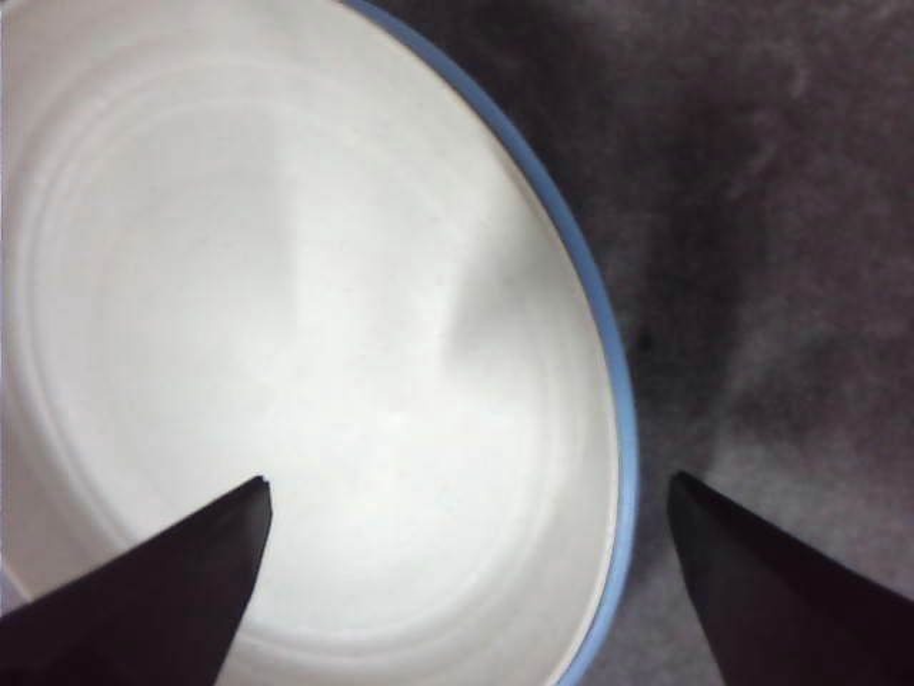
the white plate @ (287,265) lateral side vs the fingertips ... left
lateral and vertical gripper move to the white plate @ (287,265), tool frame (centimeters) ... left by 4.7, up by 3.0
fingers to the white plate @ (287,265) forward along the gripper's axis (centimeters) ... 5.8
